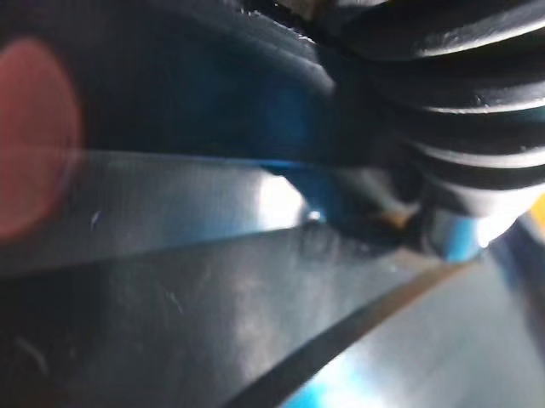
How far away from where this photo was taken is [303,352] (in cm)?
8.8

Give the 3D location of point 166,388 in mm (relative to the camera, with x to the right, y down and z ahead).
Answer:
(-30, 47, 67)

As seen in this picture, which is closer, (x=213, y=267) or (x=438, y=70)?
(x=438, y=70)

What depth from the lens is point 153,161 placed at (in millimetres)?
66

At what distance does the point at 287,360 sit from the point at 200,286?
0.127 ft

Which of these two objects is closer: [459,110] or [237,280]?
[459,110]

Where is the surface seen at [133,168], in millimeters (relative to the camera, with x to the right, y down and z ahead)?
(-37, -11, 64)

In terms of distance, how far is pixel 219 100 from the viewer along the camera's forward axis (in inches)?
2.64

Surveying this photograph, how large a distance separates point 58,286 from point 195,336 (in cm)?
3.6

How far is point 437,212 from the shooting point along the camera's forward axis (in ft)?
0.27

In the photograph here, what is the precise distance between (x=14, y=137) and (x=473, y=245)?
0.417ft

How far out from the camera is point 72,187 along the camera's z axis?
5.8 cm

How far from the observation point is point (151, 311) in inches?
2.74

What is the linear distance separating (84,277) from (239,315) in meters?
0.04

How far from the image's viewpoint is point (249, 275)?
85 millimetres

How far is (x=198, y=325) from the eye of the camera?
7.6cm

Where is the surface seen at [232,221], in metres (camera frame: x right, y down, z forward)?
(-0.015, 0.003, 0.080)

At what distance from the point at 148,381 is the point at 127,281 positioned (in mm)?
26

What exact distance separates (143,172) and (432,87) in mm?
73

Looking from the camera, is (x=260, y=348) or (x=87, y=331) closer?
(x=87, y=331)

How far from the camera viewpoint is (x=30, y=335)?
5.4cm
